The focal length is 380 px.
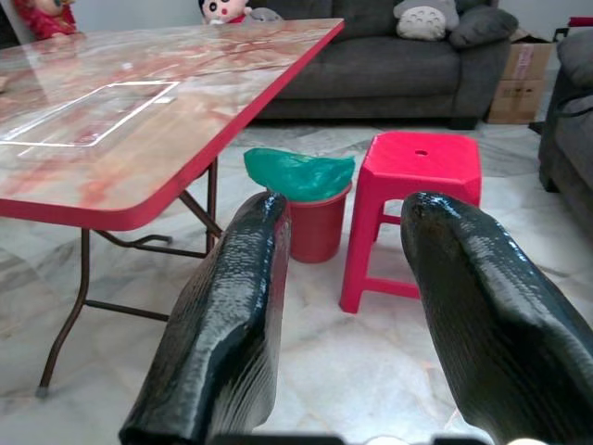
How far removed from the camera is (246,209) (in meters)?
0.08

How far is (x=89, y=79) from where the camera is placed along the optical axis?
570mm

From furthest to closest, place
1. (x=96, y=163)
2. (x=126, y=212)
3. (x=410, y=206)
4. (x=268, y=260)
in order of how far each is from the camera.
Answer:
(x=96, y=163) > (x=126, y=212) > (x=410, y=206) > (x=268, y=260)

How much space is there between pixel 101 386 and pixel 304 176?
28.90 inches

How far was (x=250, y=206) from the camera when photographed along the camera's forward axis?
0.279 ft

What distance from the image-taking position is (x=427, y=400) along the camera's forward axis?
0.82 m

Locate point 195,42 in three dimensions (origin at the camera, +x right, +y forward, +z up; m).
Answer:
(-0.209, 0.776, 0.365)

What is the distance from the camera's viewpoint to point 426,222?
3.27 inches

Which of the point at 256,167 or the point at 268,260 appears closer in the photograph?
the point at 268,260

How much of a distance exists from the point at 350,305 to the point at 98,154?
0.81 metres

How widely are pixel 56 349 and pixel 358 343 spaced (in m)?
0.74

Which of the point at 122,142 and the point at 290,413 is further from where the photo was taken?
the point at 290,413

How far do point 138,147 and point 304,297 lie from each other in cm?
82.8

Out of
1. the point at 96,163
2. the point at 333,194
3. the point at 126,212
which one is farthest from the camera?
the point at 333,194

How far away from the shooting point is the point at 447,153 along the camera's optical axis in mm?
883

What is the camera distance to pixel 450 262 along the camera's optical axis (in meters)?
0.07

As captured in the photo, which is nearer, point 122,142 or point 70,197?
point 70,197

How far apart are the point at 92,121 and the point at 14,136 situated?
74mm

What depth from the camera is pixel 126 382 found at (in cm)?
90.7

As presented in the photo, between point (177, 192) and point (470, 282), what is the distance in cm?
26.0

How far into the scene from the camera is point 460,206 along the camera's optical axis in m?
0.08

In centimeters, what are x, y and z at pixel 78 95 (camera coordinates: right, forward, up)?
(-28.5, 49.0, 16.0)

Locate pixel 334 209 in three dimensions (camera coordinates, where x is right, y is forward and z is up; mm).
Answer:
(113, 1080, 26)
